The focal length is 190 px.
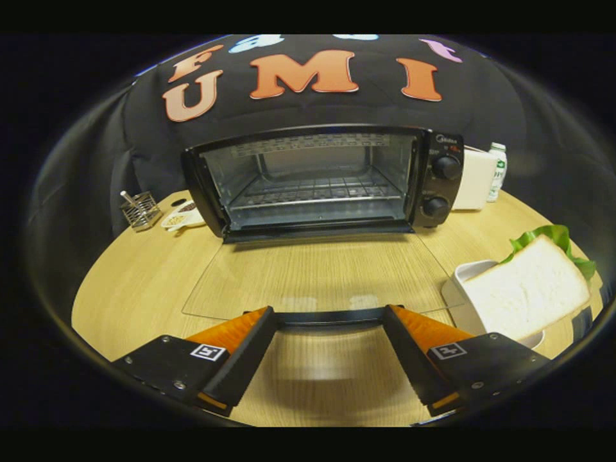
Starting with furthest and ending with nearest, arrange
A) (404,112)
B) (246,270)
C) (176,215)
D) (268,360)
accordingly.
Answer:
(404,112) → (176,215) → (246,270) → (268,360)

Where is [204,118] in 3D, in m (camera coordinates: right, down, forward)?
(-0.480, -0.535, 0.637)

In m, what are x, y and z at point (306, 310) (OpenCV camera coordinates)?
(-0.001, 0.075, 0.167)

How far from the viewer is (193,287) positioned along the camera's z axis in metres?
0.196

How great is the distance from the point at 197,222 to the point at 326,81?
2.058 ft

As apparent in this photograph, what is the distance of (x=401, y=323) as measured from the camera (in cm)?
10.6

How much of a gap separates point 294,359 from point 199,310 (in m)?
0.119

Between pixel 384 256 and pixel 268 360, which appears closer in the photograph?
pixel 268 360

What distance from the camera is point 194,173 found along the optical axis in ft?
0.601

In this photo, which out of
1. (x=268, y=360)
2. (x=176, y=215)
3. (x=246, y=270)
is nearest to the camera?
(x=268, y=360)

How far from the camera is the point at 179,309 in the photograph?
0.166 metres

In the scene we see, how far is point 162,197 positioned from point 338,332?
4.009ft

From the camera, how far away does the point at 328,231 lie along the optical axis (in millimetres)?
246

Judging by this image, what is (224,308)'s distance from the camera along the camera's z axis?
172mm

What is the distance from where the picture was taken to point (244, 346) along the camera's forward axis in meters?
0.083

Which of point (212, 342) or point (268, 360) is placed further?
point (268, 360)

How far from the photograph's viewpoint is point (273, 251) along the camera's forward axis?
24.4 centimetres

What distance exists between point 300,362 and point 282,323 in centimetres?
4.0

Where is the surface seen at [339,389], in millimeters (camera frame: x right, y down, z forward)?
(25, 119, 98)

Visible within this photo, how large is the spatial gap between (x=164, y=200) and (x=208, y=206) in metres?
0.533

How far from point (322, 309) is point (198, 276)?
0.167m

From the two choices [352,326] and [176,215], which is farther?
[176,215]

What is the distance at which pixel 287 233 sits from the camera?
250 millimetres
